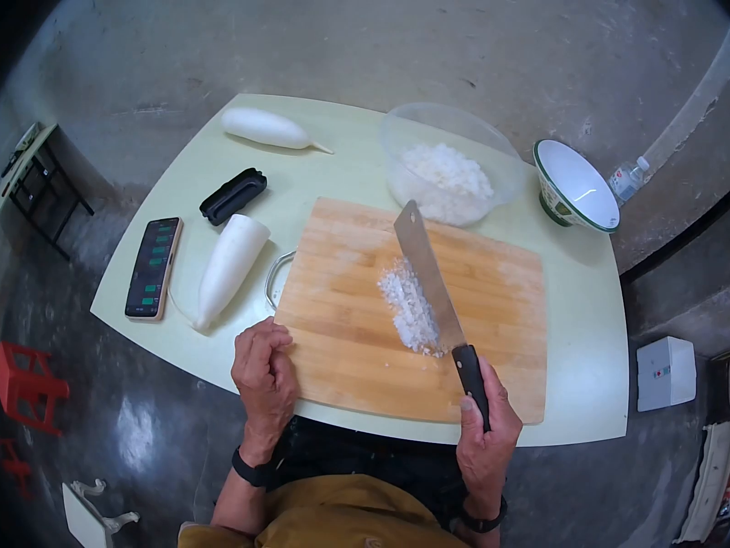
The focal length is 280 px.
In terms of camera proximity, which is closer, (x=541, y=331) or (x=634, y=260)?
(x=541, y=331)

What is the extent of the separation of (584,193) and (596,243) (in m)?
0.116

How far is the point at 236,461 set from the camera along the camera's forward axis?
0.825 ft

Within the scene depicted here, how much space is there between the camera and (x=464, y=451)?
209 mm

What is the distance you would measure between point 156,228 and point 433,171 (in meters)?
0.452

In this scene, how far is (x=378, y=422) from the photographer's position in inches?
11.62

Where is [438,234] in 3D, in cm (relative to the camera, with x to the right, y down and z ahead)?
(10.8, -5.9, 40.1)

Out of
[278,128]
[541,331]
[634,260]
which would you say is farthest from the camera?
[634,260]

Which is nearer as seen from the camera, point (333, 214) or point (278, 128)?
point (333, 214)

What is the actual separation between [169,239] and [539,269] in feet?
1.920

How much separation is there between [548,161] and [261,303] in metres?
0.619

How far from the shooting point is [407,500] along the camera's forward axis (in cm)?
32.9

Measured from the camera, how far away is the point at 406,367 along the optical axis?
0.313 meters

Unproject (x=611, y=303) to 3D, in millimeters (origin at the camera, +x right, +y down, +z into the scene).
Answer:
(498, 61, 404)

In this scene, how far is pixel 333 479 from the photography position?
0.348 meters

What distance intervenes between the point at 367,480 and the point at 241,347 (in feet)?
0.924

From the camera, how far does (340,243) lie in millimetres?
377

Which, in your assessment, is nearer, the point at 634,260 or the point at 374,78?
the point at 374,78

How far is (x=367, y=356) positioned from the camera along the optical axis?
316mm

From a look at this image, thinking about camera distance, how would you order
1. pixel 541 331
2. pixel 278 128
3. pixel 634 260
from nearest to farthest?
pixel 541 331
pixel 278 128
pixel 634 260

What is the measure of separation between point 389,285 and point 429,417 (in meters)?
0.169

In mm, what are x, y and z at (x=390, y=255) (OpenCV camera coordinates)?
(34, -25, 376)

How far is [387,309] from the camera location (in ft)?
1.116
